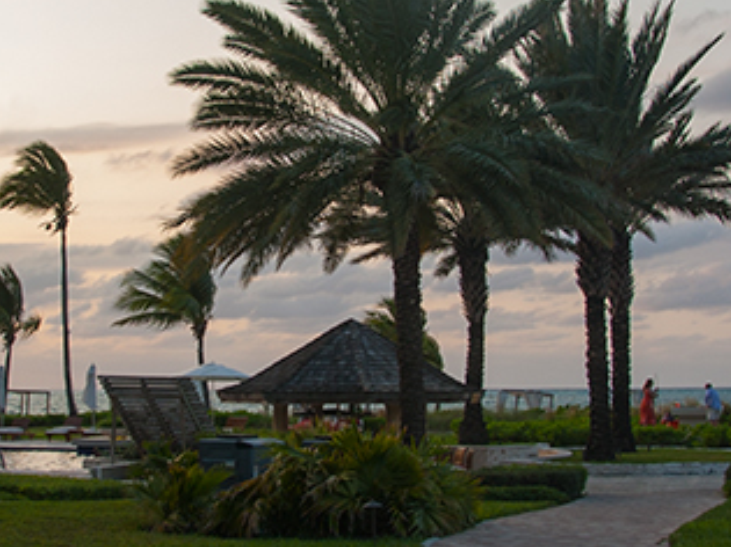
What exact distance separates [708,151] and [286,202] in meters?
10.2

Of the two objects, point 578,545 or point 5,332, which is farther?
point 5,332

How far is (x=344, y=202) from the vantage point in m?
17.7

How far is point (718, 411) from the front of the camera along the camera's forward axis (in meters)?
37.8

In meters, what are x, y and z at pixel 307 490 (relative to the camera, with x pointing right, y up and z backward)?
(-0.58, -2.14, -11.45)

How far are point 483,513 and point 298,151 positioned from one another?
5.68 metres

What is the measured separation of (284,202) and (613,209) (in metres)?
5.63

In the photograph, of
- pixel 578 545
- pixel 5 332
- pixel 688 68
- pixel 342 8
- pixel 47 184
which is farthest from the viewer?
pixel 5 332

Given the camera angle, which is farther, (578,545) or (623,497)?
(623,497)

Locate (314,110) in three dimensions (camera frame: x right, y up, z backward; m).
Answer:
(-0.74, 2.32, -16.40)

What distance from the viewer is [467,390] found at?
2057cm

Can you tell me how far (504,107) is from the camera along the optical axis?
17.8 meters

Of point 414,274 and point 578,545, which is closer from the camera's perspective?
point 578,545

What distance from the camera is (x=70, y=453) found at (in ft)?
87.1

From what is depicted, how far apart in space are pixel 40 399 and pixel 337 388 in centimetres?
2448

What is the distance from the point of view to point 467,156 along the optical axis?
1555cm

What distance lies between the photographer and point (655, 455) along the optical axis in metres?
23.9

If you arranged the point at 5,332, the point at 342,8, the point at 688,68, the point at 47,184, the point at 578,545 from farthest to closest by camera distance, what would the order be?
the point at 5,332 > the point at 47,184 > the point at 688,68 > the point at 342,8 > the point at 578,545

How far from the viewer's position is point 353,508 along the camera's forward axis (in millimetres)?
11252

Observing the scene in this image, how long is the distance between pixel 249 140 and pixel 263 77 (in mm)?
902

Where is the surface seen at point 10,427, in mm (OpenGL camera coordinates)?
(-10159, -4405, -32433)

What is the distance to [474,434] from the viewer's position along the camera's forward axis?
23.9 m

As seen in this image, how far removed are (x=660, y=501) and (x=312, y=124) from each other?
7118mm
